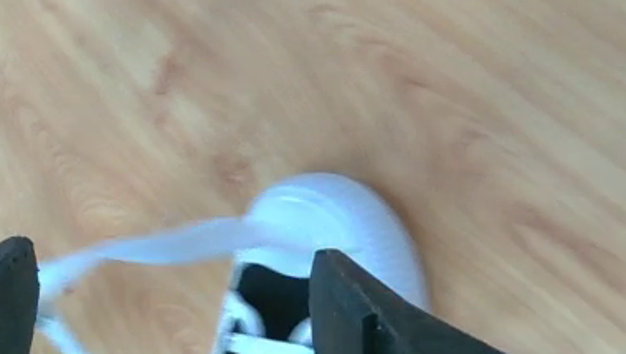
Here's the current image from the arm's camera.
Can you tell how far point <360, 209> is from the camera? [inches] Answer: 13.1 in
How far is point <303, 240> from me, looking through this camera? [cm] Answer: 33.5 cm
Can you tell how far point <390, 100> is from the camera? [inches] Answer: 14.3 in
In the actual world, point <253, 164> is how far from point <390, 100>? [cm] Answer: 9.0 cm
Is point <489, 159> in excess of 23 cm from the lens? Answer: yes
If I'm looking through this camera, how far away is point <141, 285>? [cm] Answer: 44.9 cm
